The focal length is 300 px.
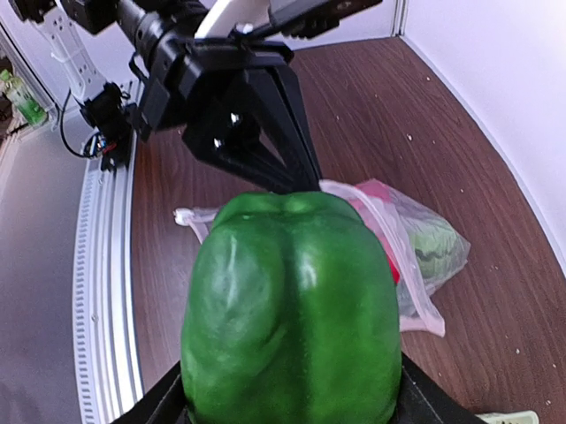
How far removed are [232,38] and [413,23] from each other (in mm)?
751

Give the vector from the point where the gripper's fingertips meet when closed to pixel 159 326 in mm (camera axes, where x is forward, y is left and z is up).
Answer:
(294, 187, -114)

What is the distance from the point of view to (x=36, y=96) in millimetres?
593

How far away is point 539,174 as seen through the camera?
16.26 inches

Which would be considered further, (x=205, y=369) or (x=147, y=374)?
(x=147, y=374)

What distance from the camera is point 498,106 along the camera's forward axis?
1.556 ft

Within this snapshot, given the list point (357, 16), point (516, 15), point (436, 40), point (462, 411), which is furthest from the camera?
point (357, 16)

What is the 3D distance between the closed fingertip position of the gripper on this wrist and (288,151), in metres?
0.104

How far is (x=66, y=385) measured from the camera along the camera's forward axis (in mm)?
337

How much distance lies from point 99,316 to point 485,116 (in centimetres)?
81.9

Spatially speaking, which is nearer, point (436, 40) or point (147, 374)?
point (147, 374)

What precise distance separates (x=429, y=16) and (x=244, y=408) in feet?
2.709

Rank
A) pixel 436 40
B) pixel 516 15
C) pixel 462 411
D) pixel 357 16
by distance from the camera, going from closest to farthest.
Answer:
pixel 462 411, pixel 516 15, pixel 436 40, pixel 357 16

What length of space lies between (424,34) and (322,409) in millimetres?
833

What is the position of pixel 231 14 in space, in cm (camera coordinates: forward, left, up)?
(12.6, 2.8, 9.8)

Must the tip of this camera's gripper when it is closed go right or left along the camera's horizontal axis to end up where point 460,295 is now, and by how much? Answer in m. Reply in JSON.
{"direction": "right", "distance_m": 0.247}

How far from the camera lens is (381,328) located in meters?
0.066

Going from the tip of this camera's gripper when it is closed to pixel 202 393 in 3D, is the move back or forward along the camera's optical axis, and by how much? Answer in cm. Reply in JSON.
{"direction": "back", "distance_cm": 2.8}

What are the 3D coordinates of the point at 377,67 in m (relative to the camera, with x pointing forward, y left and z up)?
(0.625, -0.209, 0.333)

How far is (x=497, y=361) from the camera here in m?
0.316

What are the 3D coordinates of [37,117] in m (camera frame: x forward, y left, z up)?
(0.648, 0.744, 0.275)

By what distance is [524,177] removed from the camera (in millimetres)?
450

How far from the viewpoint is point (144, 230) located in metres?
0.466

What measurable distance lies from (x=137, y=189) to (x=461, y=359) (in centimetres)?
59.7

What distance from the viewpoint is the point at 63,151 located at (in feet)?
1.939

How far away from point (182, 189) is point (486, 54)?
64.6 centimetres
